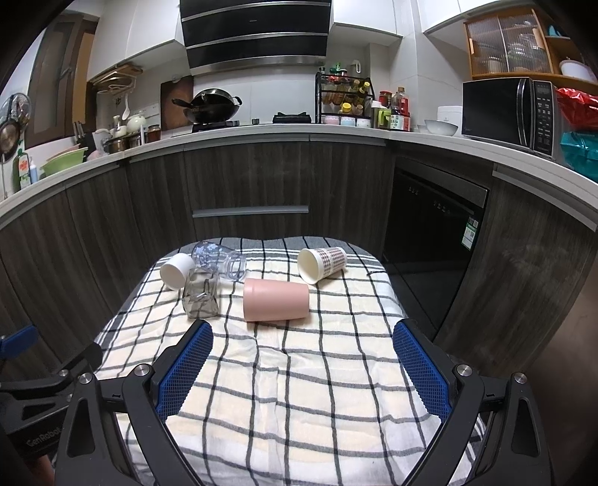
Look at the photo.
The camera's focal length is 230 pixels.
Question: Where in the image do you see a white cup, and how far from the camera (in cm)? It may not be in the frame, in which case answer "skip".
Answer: 175,270, 43.2 centimetres

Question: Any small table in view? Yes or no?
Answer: yes

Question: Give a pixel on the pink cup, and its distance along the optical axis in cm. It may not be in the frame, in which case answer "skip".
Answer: 276,300, 36.8 centimetres

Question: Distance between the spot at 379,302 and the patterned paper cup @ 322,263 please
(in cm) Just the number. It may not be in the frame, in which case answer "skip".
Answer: 14.1

